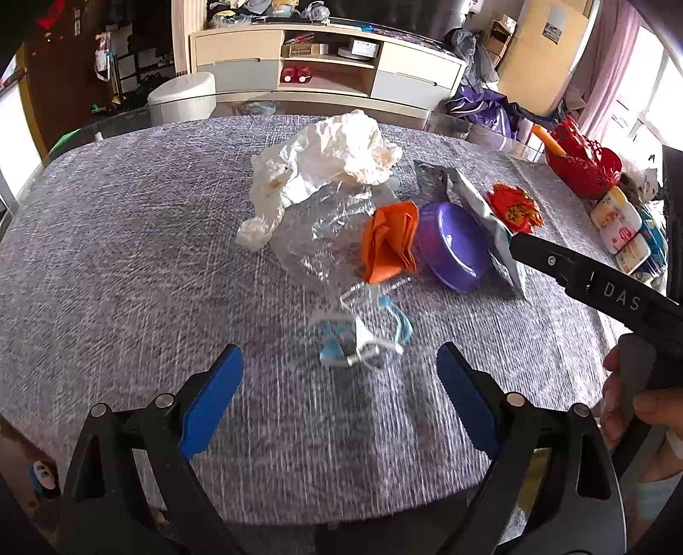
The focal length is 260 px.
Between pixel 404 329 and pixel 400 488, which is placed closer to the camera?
pixel 400 488

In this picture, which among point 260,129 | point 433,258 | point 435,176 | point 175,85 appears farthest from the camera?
point 175,85

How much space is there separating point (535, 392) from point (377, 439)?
0.134 meters

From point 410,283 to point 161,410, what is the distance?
0.544 ft

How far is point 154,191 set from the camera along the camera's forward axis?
194 mm

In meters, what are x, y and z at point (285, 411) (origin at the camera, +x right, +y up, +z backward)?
(-0.030, -0.072, -0.124)

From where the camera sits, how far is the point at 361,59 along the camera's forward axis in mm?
1068

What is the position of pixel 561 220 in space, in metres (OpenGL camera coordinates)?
(0.343, 0.085, -0.299)

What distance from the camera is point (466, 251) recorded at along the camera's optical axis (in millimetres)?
174

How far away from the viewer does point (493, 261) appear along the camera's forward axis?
0.212 metres

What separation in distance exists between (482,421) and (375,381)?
3.09 inches

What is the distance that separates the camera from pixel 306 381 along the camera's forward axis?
0.135 m

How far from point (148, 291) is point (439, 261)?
202 mm

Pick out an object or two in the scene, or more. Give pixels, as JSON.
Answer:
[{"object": "clear wrapper", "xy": [363, 332]}]

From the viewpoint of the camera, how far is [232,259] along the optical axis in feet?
0.556

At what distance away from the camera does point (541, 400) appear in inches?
5.66

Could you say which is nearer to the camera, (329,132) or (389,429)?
(389,429)

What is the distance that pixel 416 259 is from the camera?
18.9cm
